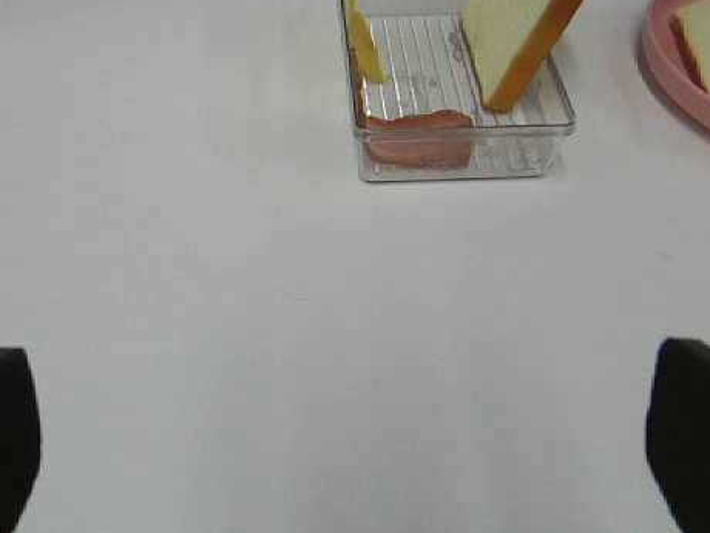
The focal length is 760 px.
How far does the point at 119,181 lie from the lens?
465 millimetres

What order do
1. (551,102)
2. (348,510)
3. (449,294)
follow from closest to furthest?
(348,510)
(449,294)
(551,102)

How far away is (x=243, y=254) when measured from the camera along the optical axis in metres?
0.438

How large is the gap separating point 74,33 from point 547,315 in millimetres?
388

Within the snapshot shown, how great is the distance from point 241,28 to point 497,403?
1.105 feet

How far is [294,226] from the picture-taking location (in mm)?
451

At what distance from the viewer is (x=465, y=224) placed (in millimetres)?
459

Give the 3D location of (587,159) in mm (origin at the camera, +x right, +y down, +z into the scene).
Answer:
(151, -70, 496)

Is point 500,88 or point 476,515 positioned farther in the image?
point 500,88

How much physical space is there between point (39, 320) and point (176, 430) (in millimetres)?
100

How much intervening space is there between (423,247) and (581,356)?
104 mm

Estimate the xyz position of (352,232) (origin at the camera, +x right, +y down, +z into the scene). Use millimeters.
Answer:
(-1, -20, 451)

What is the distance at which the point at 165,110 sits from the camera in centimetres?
50.3

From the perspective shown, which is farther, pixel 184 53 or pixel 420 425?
pixel 184 53

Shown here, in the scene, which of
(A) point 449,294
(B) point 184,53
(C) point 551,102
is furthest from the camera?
(B) point 184,53

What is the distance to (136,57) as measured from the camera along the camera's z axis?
0.533 meters

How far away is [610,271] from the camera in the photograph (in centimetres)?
44.4

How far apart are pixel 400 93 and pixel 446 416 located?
0.786 ft

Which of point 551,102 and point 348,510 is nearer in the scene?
point 348,510

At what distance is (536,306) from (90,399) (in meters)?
0.239

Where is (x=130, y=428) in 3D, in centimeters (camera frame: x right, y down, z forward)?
(-10.8, 7.7, 37.5)

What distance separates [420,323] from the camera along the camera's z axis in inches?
16.41

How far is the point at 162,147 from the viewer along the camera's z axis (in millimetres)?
483
